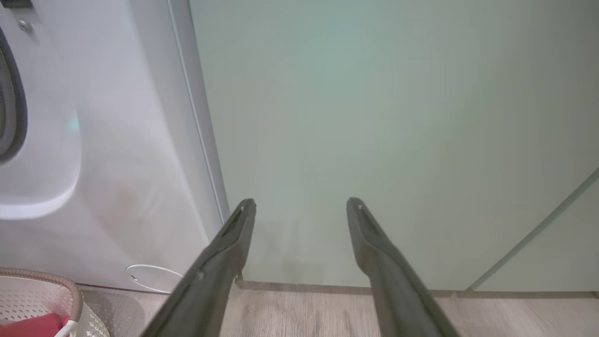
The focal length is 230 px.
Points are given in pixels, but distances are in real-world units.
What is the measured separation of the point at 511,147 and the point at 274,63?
10.09 inches

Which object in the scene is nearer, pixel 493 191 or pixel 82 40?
pixel 82 40

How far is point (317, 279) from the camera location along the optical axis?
430 mm

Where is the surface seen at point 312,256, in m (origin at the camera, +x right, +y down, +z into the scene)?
(0.021, 0.113, 0.378)

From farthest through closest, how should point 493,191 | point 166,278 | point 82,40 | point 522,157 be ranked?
point 166,278, point 493,191, point 522,157, point 82,40

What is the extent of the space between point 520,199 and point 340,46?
300 mm

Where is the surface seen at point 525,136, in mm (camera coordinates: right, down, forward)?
(232, -53, 226)

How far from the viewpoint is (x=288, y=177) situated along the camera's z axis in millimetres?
268

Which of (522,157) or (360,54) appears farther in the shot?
(522,157)

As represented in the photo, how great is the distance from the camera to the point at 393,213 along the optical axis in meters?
0.30

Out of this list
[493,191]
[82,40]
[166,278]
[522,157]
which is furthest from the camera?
[166,278]

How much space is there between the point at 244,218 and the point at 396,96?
18.1 centimetres

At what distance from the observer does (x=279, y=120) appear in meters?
0.22

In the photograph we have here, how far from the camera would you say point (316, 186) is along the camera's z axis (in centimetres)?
27.5

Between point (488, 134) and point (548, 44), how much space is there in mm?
83

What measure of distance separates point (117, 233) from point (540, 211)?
59.8 centimetres

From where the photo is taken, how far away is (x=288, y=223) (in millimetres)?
323

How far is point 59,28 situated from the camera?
0.16 m

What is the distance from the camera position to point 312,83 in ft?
0.65

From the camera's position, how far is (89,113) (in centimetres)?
20.4

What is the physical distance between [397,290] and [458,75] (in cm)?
20.7

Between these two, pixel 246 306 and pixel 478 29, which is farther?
pixel 246 306

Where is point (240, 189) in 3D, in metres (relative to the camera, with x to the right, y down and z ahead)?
(-0.073, 0.001, 0.282)
